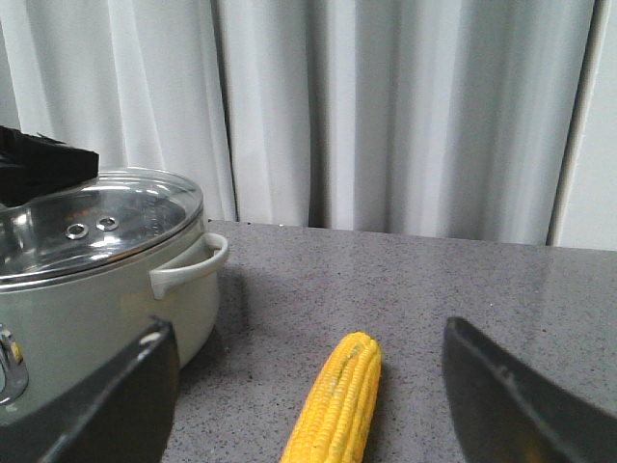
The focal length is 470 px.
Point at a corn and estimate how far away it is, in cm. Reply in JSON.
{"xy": [331, 431], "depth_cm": 30.2}
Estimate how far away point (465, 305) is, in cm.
51.4
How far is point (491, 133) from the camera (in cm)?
65.9
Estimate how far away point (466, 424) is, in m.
0.103
